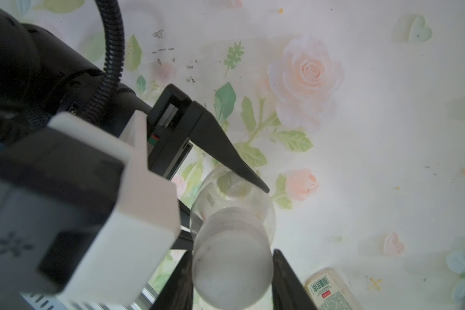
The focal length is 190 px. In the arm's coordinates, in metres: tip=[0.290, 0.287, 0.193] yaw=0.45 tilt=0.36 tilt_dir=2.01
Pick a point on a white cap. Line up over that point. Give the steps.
White cap: pixel (232, 256)
Spot straight below the gripper: (233, 257)
Gap right in the picture ≈ -0.001 m
Gap up in the picture ≈ 0.008 m
Picture right, in the arm's axes = (cos(yaw), sin(yaw)) = (cos(0.45), sin(0.45)) = (0.900, 0.435)
Picture up, in the arm's axes = (-sin(yaw), cos(yaw)) = (-0.435, 0.900)
Move = gap right * picture right + gap up * picture up = -0.001 * (0.900, 0.435) + 0.008 * (-0.435, 0.900) = (-0.004, 0.007) m
Target = tip + move = (0.290, 0.287) + (-0.004, 0.007) = (0.286, 0.294) m
Length of the move = sqrt((-0.004)^2 + 0.007^2) = 0.008 m
Lined up to begin with (within 0.02 m)? 0.008 < 0.02, so yes
